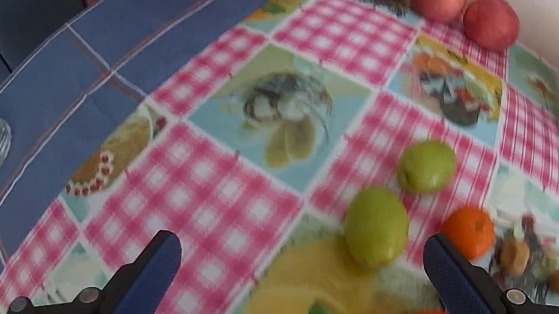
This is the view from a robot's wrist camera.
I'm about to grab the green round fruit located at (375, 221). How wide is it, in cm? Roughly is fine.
4cm.
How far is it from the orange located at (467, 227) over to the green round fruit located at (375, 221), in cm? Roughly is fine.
6cm.
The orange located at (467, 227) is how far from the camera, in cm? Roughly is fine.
16cm.
